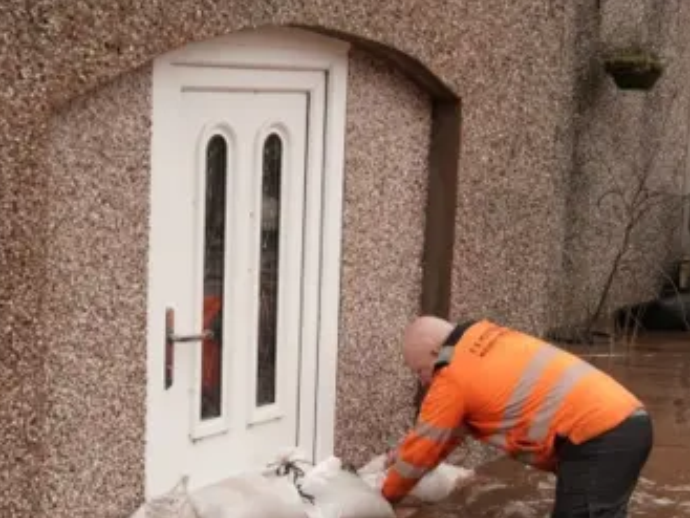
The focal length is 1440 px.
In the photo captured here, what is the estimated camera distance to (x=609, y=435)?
6.51m

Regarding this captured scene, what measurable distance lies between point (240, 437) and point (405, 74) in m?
2.20

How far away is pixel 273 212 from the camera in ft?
23.3

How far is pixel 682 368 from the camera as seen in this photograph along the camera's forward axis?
11579 millimetres

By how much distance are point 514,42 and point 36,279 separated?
4007 millimetres

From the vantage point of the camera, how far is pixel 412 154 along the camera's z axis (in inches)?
313

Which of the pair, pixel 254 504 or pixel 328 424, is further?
pixel 328 424

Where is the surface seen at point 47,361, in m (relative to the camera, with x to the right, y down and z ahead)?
(-1.13, 0.39, 5.48)

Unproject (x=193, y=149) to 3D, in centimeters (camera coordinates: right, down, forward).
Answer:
(-68, -49, 647)

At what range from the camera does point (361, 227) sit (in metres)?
7.59

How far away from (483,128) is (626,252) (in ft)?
17.1

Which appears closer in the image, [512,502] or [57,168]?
[57,168]

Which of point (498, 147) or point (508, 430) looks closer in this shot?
point (508, 430)

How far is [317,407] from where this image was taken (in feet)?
24.6

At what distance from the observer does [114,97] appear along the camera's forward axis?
5.84 meters

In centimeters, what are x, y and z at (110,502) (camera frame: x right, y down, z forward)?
(-99, 102, 604)

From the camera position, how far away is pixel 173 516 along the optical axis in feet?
20.0

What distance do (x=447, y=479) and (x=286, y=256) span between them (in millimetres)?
1617

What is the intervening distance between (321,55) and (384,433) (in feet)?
7.16

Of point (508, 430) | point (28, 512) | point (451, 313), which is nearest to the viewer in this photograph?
point (28, 512)

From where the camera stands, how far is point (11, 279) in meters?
5.17

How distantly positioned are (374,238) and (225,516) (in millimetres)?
2076

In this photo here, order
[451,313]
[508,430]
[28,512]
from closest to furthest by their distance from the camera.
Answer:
[28,512] < [508,430] < [451,313]
